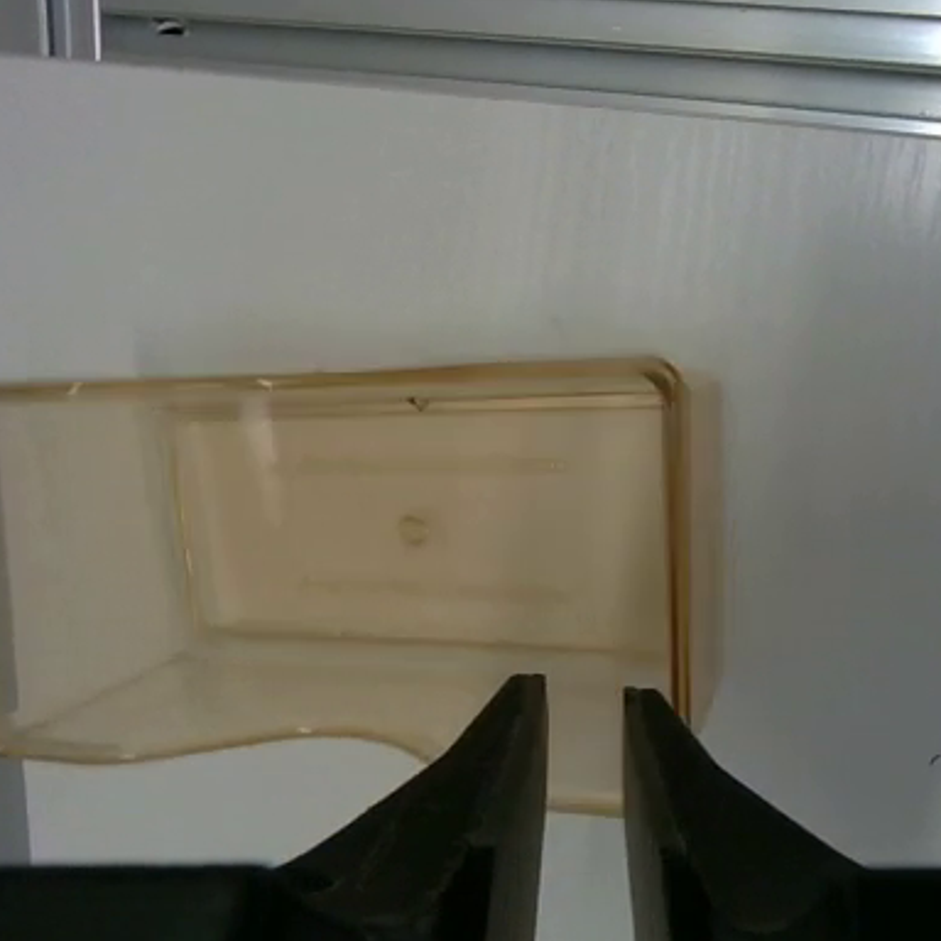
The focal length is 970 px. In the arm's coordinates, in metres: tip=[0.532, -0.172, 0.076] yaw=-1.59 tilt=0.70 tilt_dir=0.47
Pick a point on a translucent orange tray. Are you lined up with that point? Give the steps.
Translucent orange tray: at (197, 564)
Going straight down, the gripper lands at: (709, 579)
Offset right in the image ≈ -0.125 m
Offset up in the image ≈ 0.000 m
Image right, in the arm's axes = (cos(yaw), sin(yaw)) = (cos(-1.59), sin(-1.59)) = (-0.019, -1.000)
Image up, in the arm's axes = (-sin(yaw), cos(yaw)) = (1.000, -0.019)
Move = offset right × image right + offset up × image up = -0.125 × (-0.019, -1.000) + 0.000 × (1.000, -0.019) = (0.002, 0.125) m
Goal = tip + move = (0.532, -0.172) + (0.002, 0.125) = (0.534, -0.047) m
Length of the move = √(0.002² + 0.125²) = 0.125 m
Lined up (within 0.02 m)? 0.125 ≥ 0.02, so no
